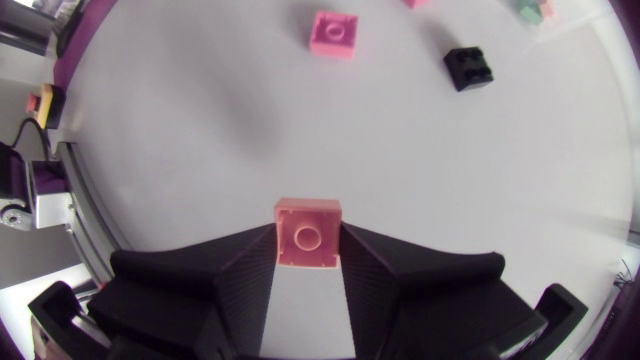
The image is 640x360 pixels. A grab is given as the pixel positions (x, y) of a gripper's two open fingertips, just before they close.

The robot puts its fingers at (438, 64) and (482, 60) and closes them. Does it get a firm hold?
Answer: Yes

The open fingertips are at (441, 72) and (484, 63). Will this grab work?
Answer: Yes

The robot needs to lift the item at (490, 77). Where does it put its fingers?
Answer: [[455, 40], [485, 103]]

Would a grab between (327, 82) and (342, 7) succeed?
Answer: Yes

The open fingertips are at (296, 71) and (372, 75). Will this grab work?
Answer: No

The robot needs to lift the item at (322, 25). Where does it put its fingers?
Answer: [[301, 36], [369, 46]]

